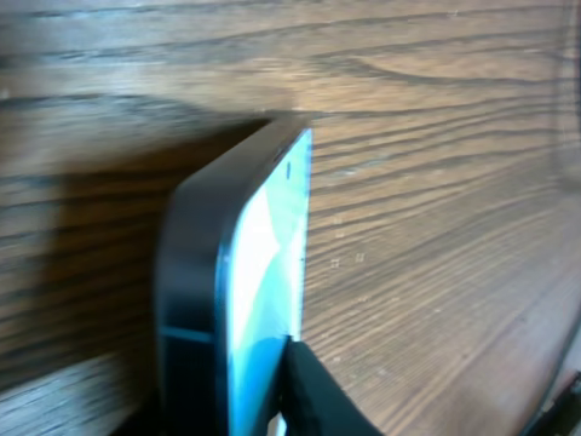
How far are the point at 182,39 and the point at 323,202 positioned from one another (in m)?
0.063

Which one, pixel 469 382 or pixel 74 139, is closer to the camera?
pixel 74 139

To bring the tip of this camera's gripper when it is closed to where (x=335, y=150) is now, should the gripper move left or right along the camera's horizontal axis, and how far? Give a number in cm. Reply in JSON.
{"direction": "right", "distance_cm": 2.3}

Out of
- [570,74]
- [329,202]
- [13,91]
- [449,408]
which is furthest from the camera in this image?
[449,408]

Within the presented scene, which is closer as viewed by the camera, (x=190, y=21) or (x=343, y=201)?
(x=190, y=21)

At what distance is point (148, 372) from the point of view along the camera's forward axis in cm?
10.0

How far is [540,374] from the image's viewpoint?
38.6cm

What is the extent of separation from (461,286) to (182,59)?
0.182 meters

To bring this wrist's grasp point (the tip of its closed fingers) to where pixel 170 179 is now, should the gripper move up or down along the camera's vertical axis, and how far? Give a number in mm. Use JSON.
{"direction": "up", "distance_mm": 43}

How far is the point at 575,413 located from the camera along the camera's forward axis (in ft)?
1.502

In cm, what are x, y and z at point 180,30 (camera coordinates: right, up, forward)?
(-2.3, 3.9, 8.0)

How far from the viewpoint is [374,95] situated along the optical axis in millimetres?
124

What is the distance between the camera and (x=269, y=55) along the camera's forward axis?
3.76 inches

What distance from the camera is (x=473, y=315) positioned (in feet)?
0.765

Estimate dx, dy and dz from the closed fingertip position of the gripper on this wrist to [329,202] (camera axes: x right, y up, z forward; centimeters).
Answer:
(2.2, 3.9, 3.1)

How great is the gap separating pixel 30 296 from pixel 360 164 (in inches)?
3.87

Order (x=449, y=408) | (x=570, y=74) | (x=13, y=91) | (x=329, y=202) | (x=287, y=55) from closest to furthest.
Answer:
(x=13, y=91) → (x=287, y=55) → (x=329, y=202) → (x=570, y=74) → (x=449, y=408)

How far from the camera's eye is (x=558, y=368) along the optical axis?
42.7 cm

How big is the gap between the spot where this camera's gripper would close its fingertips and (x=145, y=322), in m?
0.027

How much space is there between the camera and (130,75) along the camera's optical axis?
0.250 feet

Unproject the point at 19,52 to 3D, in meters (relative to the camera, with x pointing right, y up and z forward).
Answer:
(-0.047, 0.029, 0.063)

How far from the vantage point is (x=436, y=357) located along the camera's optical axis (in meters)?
0.218

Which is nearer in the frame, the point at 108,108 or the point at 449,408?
the point at 108,108

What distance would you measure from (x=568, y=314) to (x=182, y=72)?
1.381 ft

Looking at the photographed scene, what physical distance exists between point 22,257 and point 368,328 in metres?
0.130

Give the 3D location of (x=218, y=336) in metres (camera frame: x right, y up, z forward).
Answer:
(-0.009, -0.014, 0.047)

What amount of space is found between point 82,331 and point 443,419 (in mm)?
246
